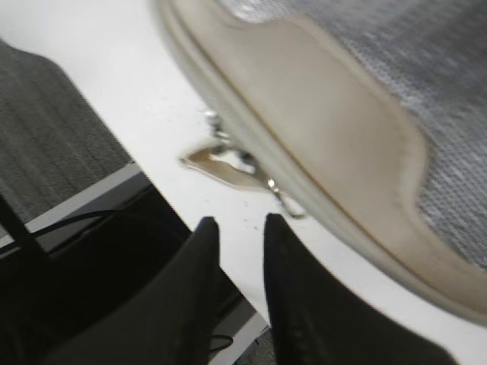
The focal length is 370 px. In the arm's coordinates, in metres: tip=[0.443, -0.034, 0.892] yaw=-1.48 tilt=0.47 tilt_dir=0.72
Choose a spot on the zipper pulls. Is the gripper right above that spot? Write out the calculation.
Zipper pulls: pixel (233, 155)
Where the gripper would land: (290, 200)
Gap right in the picture ≈ -0.039 m
Gap up in the picture ≈ 0.028 m
Picture right, in the arm's axes = (cos(yaw), sin(yaw)) = (cos(-1.48), sin(-1.48)) = (0.091, -0.996)
Picture up, in the arm's axes = (-sin(yaw), cos(yaw)) = (0.996, 0.091)
Move = gap right * picture right + gap up * picture up = -0.039 * (0.091, -0.996) + 0.028 * (0.996, 0.091) = (0.024, 0.041) m
Target = tip + move = (0.443, -0.034) + (0.024, 0.041) = (0.467, 0.007) m
Distance to move = sqrt(0.024^2 + 0.041^2) = 0.048 m
Lined up (within 0.02 m)? 0.048 >= 0.02, so no
